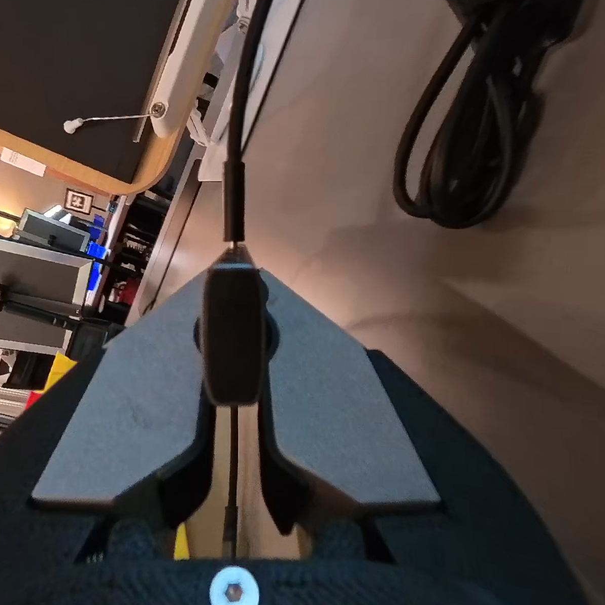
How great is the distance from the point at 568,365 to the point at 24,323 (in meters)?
0.917

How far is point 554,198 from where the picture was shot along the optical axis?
0.433ft

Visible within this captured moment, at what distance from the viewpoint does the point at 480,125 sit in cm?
13.9

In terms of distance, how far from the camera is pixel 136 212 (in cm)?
260.5

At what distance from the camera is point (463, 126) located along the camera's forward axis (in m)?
0.136

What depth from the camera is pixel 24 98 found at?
0.336 m

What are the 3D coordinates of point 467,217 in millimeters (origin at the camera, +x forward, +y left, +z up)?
(146, -51, 28)

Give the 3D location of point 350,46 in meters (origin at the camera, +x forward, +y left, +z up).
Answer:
(0.277, -0.027, 0.166)

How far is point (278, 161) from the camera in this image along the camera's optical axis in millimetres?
323

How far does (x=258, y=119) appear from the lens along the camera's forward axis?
0.405 metres

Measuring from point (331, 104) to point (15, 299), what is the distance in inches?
29.86

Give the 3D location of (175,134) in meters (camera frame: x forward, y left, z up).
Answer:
(0.339, 0.112, 0.144)

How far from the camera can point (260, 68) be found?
43.5 centimetres

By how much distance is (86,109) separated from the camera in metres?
0.334
